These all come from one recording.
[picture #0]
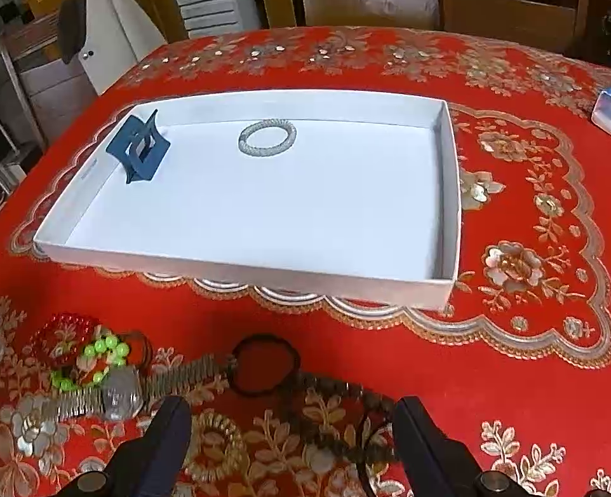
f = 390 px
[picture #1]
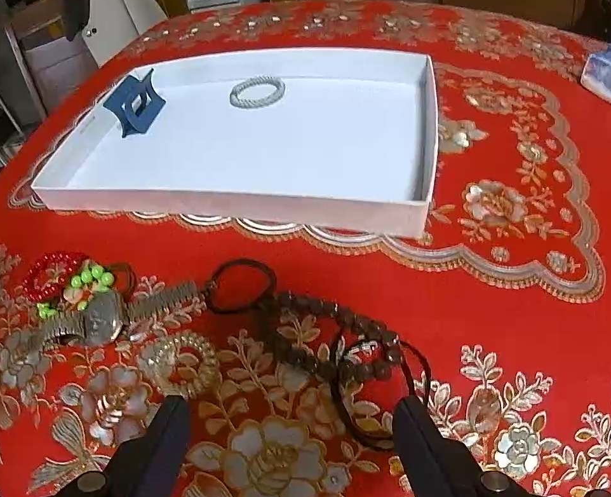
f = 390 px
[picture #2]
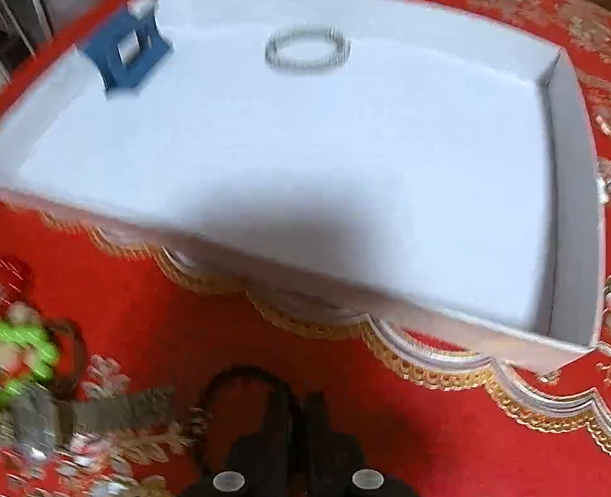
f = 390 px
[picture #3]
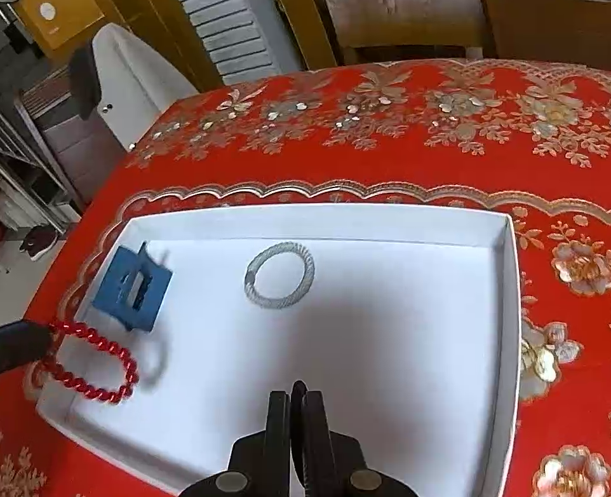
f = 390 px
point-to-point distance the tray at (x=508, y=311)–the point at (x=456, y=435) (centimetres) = 8
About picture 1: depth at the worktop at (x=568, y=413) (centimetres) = 16
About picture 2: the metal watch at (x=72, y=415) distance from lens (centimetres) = 13
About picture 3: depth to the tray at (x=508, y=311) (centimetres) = 21
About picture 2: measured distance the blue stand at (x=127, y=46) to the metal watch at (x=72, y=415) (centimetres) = 25
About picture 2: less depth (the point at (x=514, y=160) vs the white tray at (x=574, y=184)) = white tray at (x=574, y=184)
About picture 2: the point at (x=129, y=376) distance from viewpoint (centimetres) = 14
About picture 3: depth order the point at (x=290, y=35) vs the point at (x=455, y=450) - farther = point at (x=290, y=35)
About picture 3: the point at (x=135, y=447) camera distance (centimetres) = 24
